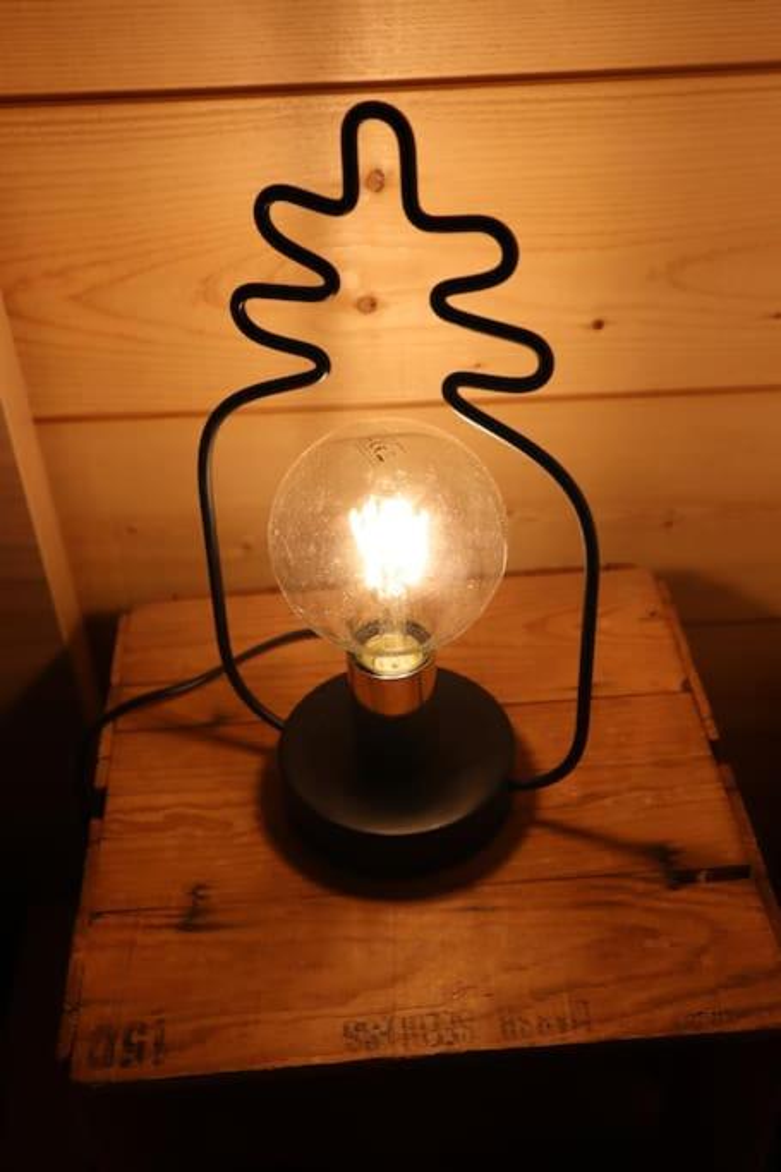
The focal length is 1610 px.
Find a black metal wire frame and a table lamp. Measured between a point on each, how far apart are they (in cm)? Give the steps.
Black metal wire frame: at (450, 380), depth ≈ 62.4 cm
Table lamp: at (397, 575), depth ≈ 67.6 cm
Offset in the image plane ≈ 7.8 cm
Depth offset = 67.6 − 62.4 = 5.2 cm
Distance = √(offset in the image plane² + depth offset²) = √(7.8² + 5.2²) = 9.4 cm
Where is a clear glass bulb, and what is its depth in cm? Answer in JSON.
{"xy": [388, 539], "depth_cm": 67.0}
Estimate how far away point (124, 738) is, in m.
0.759
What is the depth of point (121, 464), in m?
0.804
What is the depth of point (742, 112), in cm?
70.5
